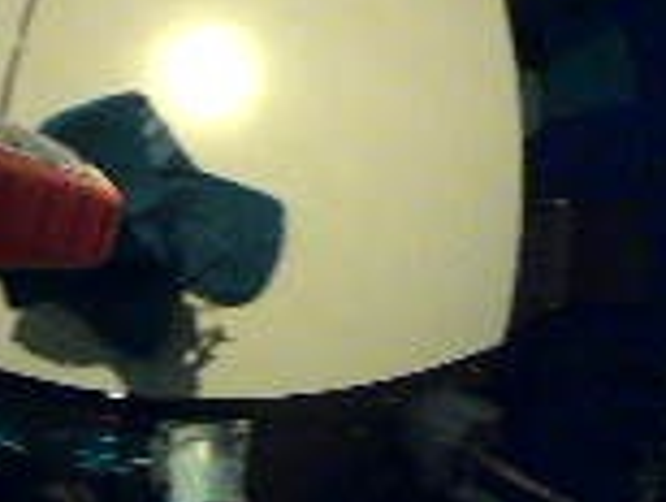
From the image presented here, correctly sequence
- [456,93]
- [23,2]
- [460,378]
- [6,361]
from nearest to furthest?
[23,2], [6,361], [456,93], [460,378]

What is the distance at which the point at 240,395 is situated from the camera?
1.423 feet

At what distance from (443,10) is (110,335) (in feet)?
2.260

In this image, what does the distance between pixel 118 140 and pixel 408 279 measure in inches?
16.52

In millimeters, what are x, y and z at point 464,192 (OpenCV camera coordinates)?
(212, -80, 521)

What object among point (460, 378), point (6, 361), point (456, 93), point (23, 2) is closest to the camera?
point (23, 2)

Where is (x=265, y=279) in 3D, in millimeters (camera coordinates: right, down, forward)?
(-74, 34, 382)

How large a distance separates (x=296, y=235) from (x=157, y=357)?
230mm

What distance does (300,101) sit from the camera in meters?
0.389

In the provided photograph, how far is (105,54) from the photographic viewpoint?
275 mm

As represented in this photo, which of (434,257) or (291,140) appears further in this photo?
(434,257)

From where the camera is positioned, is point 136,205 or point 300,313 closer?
point 136,205

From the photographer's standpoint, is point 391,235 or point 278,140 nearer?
point 278,140

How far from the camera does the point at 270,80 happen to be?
368 millimetres

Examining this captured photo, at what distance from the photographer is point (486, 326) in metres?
0.592

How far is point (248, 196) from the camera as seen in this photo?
0.360 metres

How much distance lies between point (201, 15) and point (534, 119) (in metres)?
1.491

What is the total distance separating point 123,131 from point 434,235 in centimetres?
44.1

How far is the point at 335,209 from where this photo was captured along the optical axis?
17.09 inches

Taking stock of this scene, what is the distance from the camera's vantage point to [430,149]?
0.480 meters

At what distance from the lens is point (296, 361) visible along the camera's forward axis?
0.453m

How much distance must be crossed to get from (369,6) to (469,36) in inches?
8.32

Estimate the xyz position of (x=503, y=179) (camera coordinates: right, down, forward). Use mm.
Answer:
(304, -101, 557)
